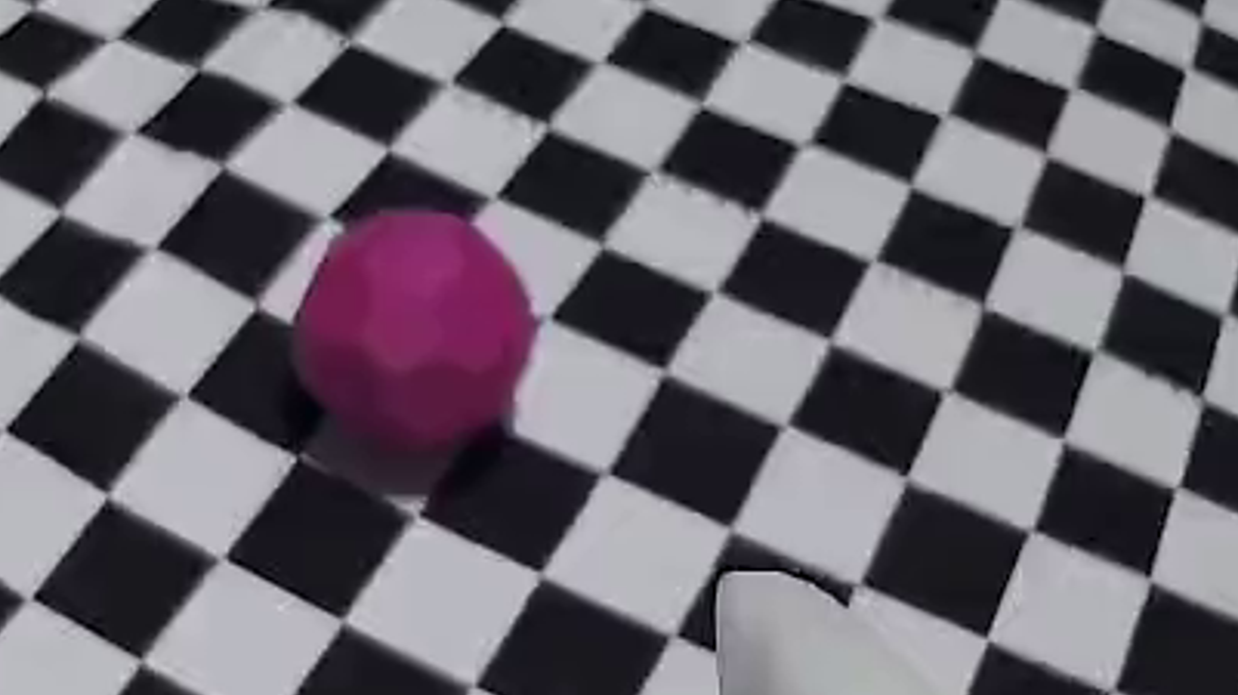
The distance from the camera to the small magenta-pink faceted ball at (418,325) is 9 inches.
